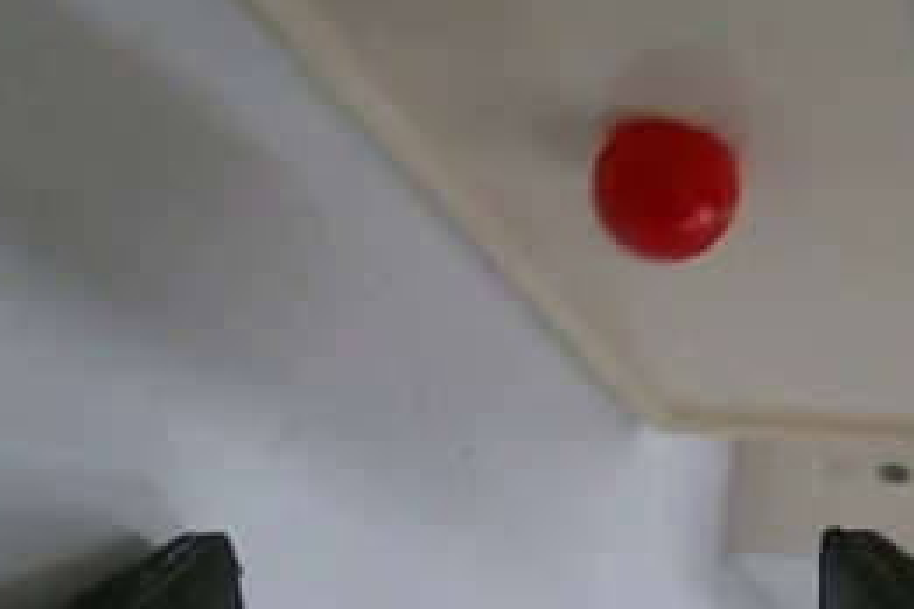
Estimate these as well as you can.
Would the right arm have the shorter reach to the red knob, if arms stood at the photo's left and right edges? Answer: yes
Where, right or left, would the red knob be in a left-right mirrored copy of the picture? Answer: left
